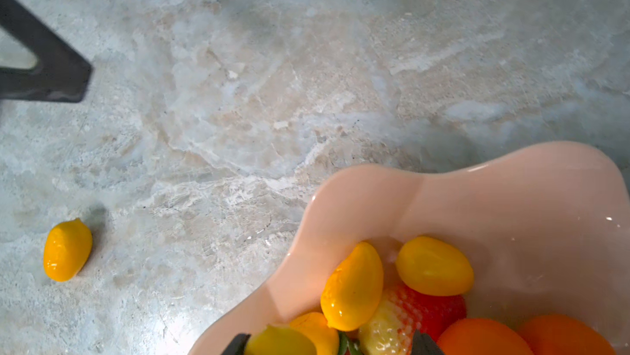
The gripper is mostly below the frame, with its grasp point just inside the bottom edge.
Query: the little yellow fruit located at x=68, y=245 less than 10 cm from the end effector fingertips
Return a boolean.
Result: false
Query: Suppose you drive the end effector forward by 3 cm. Would you still come up short of the fruit bowl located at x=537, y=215? Return a boolean.
Result: true
Query: Would a move to the left bring the gripper in line with the fruit bowl? Return a boolean.
Result: false
Query: Which direction, up or down in its own view, must the hand go to point right at the fruit bowl?
Result: up
